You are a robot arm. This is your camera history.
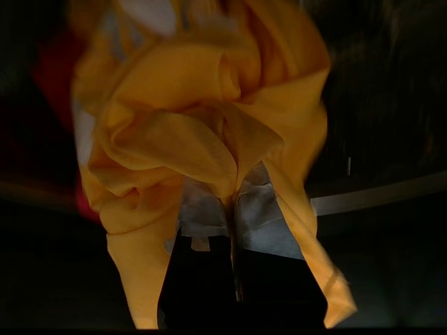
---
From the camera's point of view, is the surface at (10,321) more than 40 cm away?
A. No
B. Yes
A. No
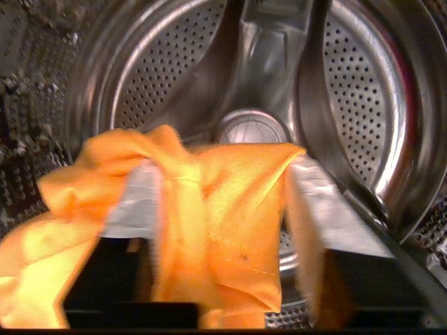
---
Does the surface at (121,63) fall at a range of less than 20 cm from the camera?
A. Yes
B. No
B. No
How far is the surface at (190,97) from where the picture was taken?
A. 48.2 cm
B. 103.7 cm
A. 48.2 cm
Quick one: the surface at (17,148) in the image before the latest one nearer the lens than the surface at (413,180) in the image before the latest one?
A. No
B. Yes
B. Yes
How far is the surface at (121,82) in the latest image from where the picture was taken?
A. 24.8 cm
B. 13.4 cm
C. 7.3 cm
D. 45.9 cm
D. 45.9 cm
